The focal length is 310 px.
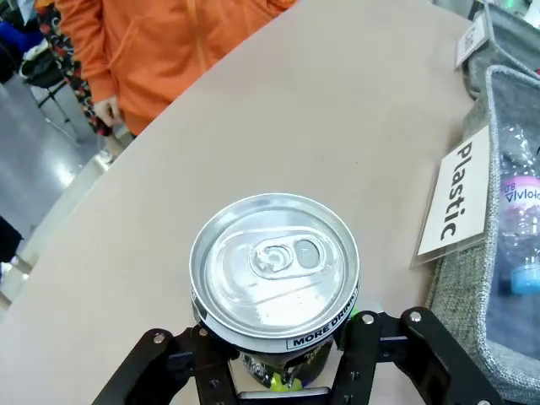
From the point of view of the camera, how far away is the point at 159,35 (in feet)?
1.63

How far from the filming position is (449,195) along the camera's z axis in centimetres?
22.4

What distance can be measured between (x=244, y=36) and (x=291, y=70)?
0.943ft

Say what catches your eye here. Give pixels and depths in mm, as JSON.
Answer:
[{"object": "beige table", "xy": [253, 126], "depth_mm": 307}]

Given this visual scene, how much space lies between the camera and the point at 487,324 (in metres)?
0.19

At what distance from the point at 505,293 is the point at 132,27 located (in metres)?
0.69

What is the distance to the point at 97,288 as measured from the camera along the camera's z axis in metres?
0.22

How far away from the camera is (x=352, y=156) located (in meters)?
0.29

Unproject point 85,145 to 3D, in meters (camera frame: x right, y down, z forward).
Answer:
(-0.960, -0.319, 1.361)

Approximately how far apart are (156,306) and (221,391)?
155 mm

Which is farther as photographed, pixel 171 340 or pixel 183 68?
pixel 183 68

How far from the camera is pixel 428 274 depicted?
22.4cm

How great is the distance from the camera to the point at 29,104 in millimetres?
1638

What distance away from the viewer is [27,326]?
0.20 m

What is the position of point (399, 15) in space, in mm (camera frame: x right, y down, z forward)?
(245, -365, 466)

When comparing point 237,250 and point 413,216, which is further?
point 413,216

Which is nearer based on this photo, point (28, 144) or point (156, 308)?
point (156, 308)
